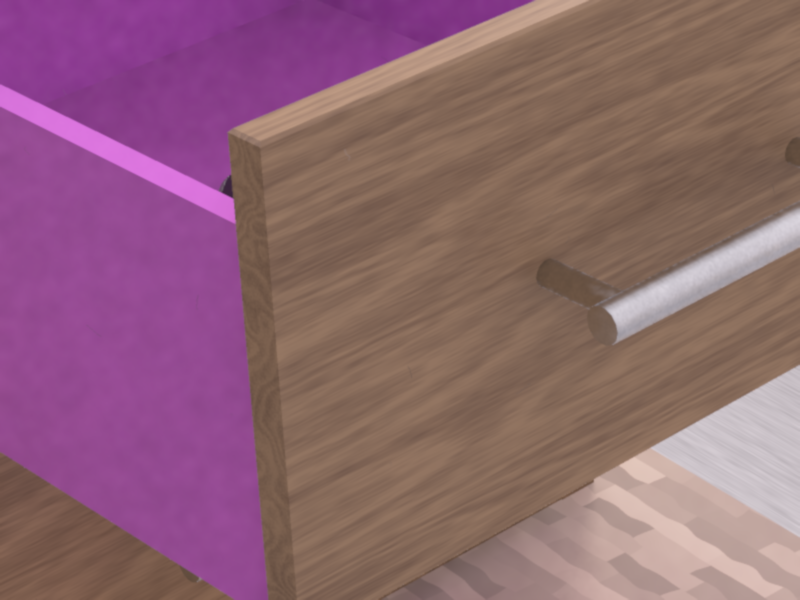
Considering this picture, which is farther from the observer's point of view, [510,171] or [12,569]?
[12,569]

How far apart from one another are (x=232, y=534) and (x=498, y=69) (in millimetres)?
139

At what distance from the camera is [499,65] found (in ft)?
2.469

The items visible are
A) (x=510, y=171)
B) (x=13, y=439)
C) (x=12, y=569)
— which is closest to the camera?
(x=510, y=171)

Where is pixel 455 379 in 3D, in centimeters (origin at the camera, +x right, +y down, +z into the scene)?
(1.4, 2.0, 78.1)

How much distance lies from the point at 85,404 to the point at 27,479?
140 millimetres

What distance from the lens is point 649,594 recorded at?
1.101 m

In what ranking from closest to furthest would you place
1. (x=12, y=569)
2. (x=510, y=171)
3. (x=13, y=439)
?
(x=510, y=171) → (x=13, y=439) → (x=12, y=569)

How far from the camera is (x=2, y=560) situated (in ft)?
3.139

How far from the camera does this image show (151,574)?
1004mm

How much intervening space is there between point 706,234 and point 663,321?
0.087ft

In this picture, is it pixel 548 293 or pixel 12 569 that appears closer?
pixel 548 293

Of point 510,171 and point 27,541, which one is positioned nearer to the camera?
point 510,171

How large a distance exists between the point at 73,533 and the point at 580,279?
0.848 ft

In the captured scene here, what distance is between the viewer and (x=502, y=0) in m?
1.047

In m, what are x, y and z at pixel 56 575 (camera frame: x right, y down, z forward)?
(-0.110, 0.088, 0.975)

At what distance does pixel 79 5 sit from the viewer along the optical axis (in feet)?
3.470

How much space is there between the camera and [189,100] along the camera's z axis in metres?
1.058

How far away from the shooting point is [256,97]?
1058 mm

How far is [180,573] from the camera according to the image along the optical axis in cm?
101.4

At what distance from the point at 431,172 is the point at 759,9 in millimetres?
120

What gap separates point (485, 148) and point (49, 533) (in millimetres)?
271

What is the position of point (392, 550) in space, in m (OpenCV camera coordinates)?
(-0.002, 0.065, 0.787)
